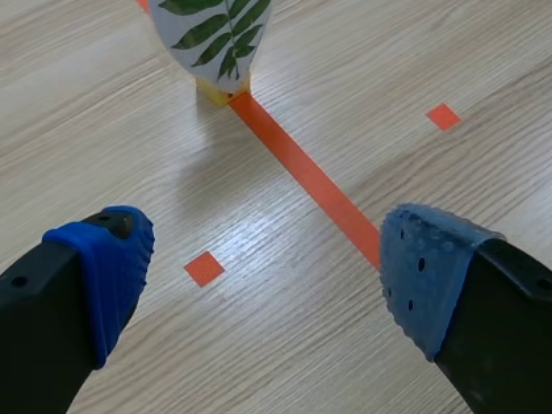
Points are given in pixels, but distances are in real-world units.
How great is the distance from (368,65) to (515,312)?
36.9 cm

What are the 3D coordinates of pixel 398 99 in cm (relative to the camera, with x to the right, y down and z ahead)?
(9.6, -8.5, 41.7)

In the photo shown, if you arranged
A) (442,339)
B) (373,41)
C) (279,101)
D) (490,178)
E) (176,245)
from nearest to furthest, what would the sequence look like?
(442,339)
(176,245)
(490,178)
(279,101)
(373,41)

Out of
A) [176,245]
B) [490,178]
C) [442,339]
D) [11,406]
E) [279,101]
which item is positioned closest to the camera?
[11,406]

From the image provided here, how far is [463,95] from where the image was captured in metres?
0.42

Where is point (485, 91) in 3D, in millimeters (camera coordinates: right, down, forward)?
(164, -91, 422)

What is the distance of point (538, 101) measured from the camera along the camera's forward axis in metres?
0.42

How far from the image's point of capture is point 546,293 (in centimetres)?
9.2

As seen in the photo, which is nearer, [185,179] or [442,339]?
[442,339]

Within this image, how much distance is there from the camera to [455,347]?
11.2 centimetres

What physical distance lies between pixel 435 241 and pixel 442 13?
410 mm

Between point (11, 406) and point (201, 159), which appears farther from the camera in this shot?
point (201, 159)

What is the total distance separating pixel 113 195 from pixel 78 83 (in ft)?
0.39

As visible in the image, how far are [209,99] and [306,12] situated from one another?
5.06 inches

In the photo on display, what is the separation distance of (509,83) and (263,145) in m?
0.20

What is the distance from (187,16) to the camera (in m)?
0.30

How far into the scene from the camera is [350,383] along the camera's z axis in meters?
0.31

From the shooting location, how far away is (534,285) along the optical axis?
0.09 m

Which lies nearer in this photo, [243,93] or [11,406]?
[11,406]

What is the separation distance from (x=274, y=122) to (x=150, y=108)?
3.95 inches

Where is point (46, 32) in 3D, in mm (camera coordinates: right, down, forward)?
(-209, -160, 452)

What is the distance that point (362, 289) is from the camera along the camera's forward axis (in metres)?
0.34

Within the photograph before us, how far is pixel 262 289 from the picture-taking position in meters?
0.34
